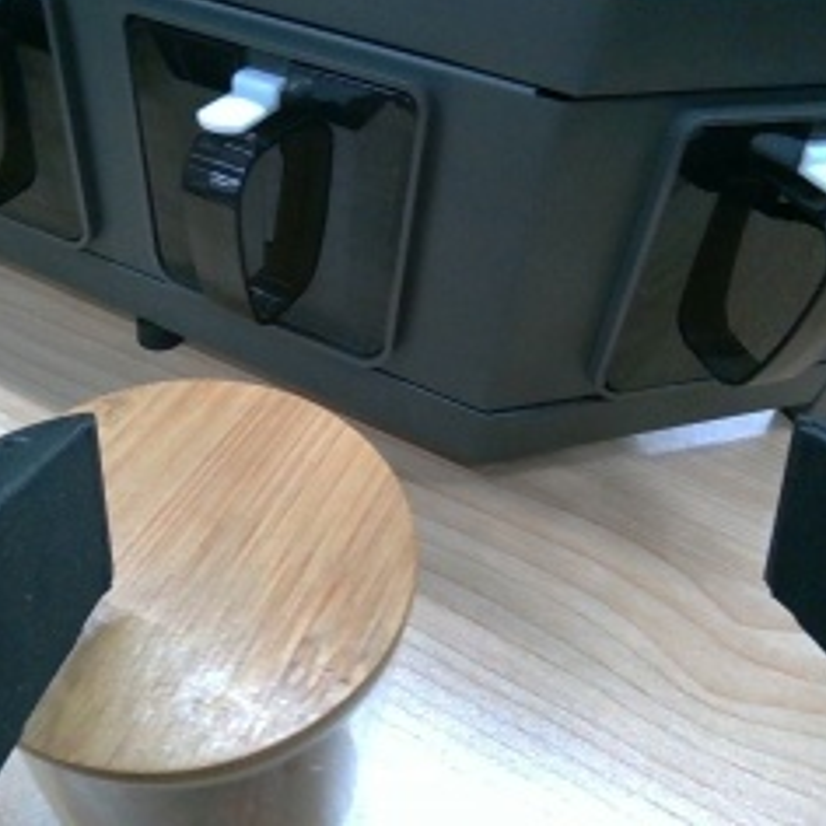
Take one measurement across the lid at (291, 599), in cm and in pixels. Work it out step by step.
True size: about 3.6 cm
Opposite edges: (118, 569), (404, 619)
Size in the image = sqrt((404 - 118)^2 + (619 - 569)^2) = 290 px
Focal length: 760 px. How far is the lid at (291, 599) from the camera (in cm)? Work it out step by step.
Depth = focal length * true size / size in the image = 760 * 3.6 / 290 = 9.4 cm
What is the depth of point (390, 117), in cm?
16.6
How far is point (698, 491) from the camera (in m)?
0.235
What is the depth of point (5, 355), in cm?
25.3
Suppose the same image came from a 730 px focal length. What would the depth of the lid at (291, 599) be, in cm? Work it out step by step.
Depth = focal length * true size / size in the image = 730 * 3.6 / 290 = 9.1 cm
